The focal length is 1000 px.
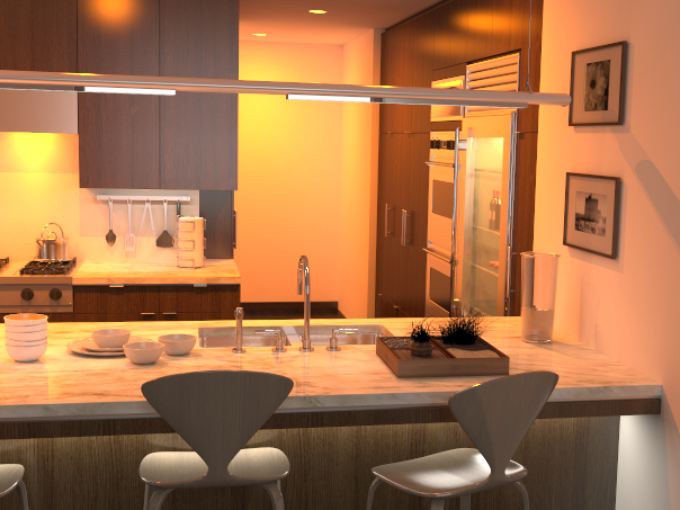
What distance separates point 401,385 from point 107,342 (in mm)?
1106

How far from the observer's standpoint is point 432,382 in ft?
10.6

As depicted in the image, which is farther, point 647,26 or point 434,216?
point 434,216

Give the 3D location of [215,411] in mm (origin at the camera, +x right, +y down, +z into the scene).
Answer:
(-348, 440, 2843)

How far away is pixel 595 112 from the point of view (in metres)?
3.75

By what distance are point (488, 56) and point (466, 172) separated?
0.68 metres

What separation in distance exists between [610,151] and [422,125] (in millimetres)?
3157

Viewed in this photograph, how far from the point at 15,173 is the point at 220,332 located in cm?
247

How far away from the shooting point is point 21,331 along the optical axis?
342 centimetres

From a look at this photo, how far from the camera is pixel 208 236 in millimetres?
6360

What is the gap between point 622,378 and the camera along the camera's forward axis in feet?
10.9

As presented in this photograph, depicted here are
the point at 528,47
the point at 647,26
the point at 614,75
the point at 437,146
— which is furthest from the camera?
the point at 437,146

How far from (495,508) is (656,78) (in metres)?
1.60

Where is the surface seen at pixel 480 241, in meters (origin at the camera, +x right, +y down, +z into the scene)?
(0.77, -0.07, 5.42)

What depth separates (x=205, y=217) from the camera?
634cm

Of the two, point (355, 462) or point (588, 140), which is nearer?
point (355, 462)

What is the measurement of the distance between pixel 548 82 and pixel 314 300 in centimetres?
594

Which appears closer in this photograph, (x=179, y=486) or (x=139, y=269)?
(x=179, y=486)

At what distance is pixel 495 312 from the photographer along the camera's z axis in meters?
5.14

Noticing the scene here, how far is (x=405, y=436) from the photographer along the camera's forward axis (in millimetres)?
3440

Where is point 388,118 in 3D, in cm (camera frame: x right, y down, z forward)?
(39, -107, 784)

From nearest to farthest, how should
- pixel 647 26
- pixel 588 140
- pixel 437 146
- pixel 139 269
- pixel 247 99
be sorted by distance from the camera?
pixel 647 26 → pixel 588 140 → pixel 139 269 → pixel 437 146 → pixel 247 99

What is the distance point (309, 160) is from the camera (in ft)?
32.2
